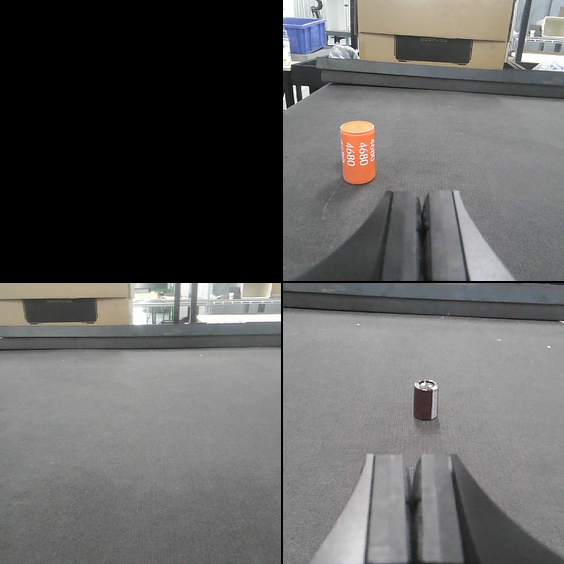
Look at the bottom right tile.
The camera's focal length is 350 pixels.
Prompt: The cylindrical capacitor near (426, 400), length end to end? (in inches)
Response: 1.9 inches.

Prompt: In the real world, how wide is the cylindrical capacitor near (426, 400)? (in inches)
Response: 1.2 inches.

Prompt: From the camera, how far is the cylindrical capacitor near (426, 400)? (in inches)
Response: 16.6 inches.

